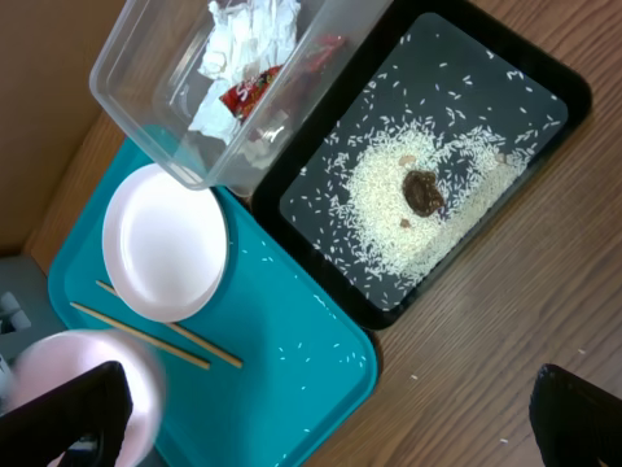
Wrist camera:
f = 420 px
Along the tool axis, the teal tray @ <252, 415> sits beyond the tool tip by 10.8 inches.
The off-center distance of the teal tray @ <252, 415> from the gripper centerline is 3.5 inches to the left.
The gripper's vertical error to the teal tray @ <252, 415>, expressed in its own frame, is 12.5 inches down.
